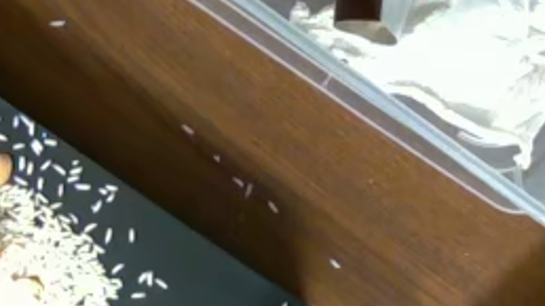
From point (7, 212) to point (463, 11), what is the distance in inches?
9.02

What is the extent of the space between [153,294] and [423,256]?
13.1 cm

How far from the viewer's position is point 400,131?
32.1 cm

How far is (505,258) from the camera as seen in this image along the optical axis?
0.319m

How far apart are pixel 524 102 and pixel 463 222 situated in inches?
2.48

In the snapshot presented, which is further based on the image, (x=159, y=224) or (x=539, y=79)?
(x=159, y=224)

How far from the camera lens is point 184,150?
332 mm

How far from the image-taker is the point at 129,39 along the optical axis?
0.334m

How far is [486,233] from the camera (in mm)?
320

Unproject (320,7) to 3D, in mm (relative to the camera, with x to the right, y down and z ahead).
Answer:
(23, -67, 324)

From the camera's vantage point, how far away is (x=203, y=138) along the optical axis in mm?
331

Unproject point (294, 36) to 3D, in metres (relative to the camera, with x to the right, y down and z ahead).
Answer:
(0.008, -0.040, 0.242)

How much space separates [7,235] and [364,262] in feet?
0.558

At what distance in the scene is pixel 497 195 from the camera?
1.044ft

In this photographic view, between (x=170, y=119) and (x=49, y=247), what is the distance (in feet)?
0.275

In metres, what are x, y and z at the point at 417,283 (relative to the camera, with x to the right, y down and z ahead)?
(0.070, 0.063, 0.323)

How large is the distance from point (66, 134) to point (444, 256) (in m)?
0.189

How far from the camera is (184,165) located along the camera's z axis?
0.332 metres

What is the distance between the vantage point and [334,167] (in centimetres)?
32.6

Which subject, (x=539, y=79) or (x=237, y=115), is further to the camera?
(x=237, y=115)

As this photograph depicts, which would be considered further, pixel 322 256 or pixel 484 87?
pixel 322 256
